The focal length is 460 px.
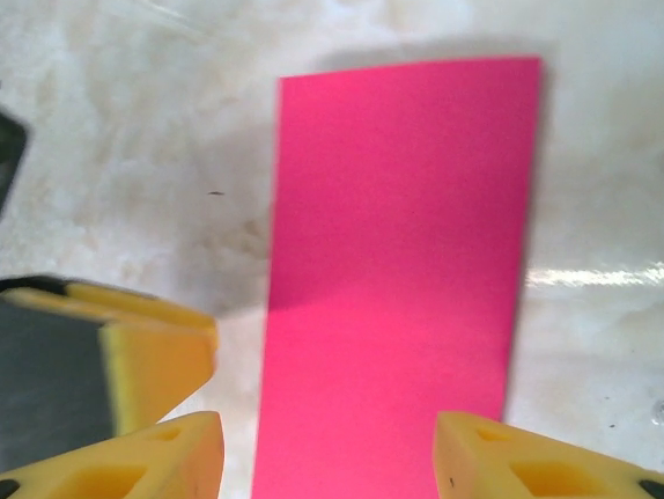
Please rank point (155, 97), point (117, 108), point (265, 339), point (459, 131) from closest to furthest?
point (459, 131) → point (265, 339) → point (155, 97) → point (117, 108)

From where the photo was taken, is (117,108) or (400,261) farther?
(117,108)

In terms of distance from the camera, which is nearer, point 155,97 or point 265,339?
point 265,339

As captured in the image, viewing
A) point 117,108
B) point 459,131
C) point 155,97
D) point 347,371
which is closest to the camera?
point 459,131

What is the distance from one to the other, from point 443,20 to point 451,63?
0.020 metres

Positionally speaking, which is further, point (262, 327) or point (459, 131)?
point (262, 327)

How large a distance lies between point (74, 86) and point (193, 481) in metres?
0.380

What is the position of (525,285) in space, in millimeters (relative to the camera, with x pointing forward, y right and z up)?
(144, 61, -11)

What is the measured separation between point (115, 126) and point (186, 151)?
94mm

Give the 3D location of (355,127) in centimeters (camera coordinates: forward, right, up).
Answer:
(17.6, 0.9, 4.7)

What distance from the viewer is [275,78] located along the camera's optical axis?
216mm

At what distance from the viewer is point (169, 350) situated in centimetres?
13.0

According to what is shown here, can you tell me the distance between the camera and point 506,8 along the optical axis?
0.149 meters

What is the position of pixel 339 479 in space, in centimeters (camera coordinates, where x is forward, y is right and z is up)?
(17.7, 0.3, -9.1)

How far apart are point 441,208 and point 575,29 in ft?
0.215

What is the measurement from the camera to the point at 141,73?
0.967 feet

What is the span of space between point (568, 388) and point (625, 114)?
81mm

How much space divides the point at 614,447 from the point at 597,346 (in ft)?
0.093

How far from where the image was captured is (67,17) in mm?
373

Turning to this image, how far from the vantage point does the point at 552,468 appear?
6.9cm

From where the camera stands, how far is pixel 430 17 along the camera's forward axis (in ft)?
0.545

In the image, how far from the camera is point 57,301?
0.147m

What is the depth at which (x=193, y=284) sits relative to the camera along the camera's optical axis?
10.02 inches
